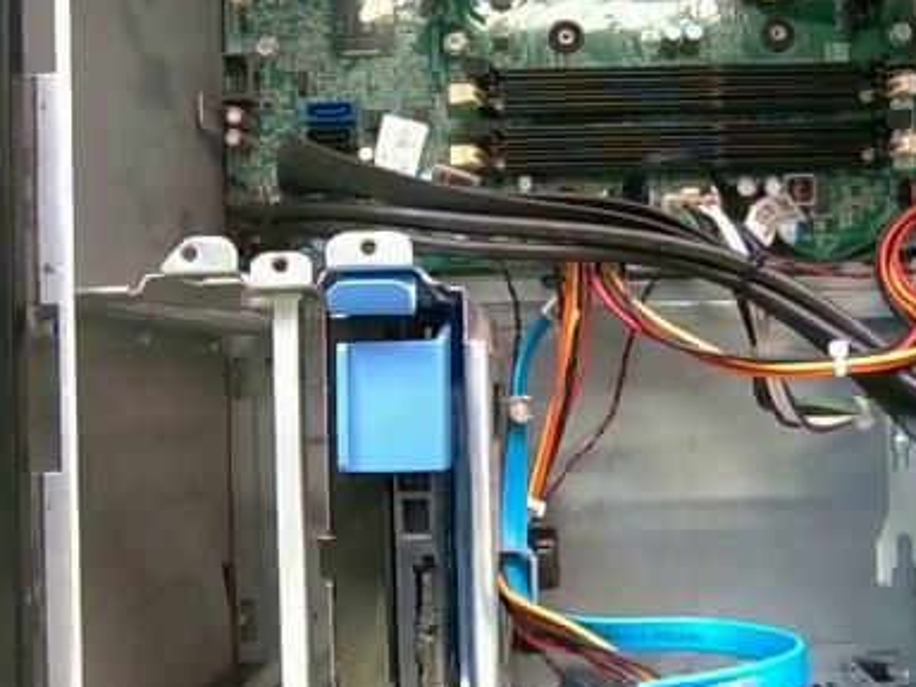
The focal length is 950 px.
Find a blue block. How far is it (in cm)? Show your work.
Position in the image: (392, 382)
Edge pixels: (392, 341), (396, 469)
Size in the image = √((396 - 392)² + (469 - 341)²) = 128 px
Actual size ≈ 2.6 cm
Distance = focal length × actual size / size in the image = 950 × 2.6 / 128 = 19.3 cm
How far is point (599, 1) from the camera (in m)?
0.332
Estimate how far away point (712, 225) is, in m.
0.291
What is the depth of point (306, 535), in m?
0.193
